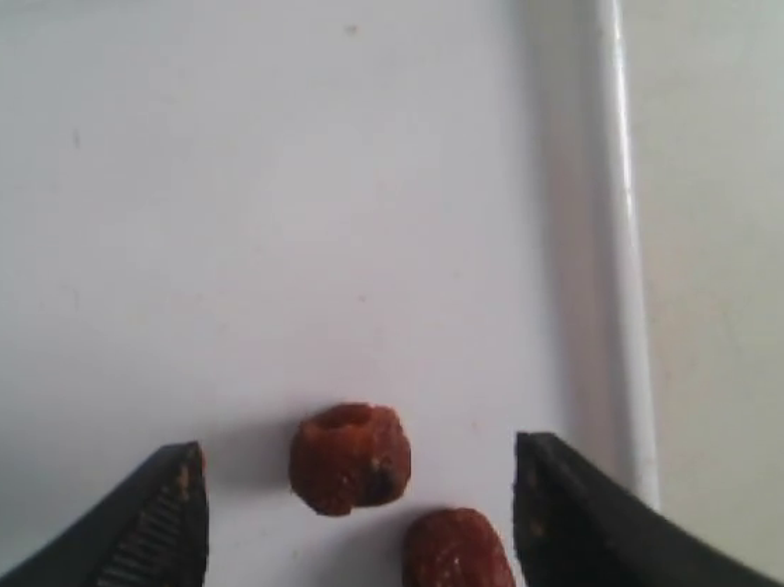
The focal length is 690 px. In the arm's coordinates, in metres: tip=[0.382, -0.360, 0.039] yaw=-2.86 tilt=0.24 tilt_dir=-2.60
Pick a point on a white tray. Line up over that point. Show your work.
White tray: pixel (212, 220)
Going straight down, the gripper lands at: (310, 382)
Offset right in the image ≈ -0.020 m
Offset up in the image ≈ 0.038 m
Image right, in the arm's axes = (cos(yaw), sin(yaw)) = (cos(-2.86), sin(-2.86)) = (-0.961, -0.278)
Image up, in the arm's axes = (-sin(yaw), cos(yaw)) = (0.278, -0.961)
Move = offset right × image right + offset up × image up = -0.020 × (-0.961, -0.278) + 0.038 × (0.278, -0.961) = (0.030, -0.031) m
Target = tip + move = (0.382, -0.360) + (0.030, -0.031) = (0.412, -0.391) m
Length of the move = √(0.030² + (-0.031)²) = 0.043 m
Lined up to begin with (within 0.02 m)? 0.043 ≥ 0.02, so no
